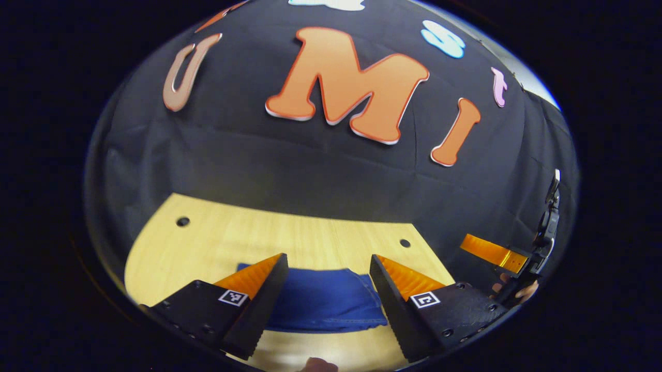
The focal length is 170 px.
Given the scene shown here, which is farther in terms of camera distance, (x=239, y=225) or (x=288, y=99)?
(x=239, y=225)

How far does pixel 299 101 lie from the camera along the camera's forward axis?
33.1cm

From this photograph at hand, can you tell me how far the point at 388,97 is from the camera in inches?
13.20

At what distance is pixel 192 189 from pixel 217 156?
0.218 m

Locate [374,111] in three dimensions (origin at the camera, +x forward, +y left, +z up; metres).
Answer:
(0.361, -0.106, 0.222)

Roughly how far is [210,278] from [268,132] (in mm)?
444

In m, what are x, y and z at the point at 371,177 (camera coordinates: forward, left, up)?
(0.493, -0.122, 0.042)

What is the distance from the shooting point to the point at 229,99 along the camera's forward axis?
29.8 centimetres

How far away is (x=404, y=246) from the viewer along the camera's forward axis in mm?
609

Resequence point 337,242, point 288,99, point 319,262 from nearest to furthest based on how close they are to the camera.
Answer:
point 288,99 < point 319,262 < point 337,242

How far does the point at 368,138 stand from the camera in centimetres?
40.9

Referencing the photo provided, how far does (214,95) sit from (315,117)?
29.0cm

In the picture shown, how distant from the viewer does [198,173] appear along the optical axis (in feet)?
1.362

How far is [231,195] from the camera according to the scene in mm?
485

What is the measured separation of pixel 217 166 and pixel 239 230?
23.6 cm

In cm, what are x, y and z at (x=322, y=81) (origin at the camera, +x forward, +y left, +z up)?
(30.3, 2.1, 28.4)

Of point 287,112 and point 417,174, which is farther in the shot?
point 417,174

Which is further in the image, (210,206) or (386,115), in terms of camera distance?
(210,206)

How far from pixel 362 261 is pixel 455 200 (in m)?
0.503

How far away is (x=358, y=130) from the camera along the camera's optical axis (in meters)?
0.391

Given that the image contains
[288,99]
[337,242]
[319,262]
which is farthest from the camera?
[337,242]

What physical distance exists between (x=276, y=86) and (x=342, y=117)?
186mm

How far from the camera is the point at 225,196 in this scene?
484 millimetres
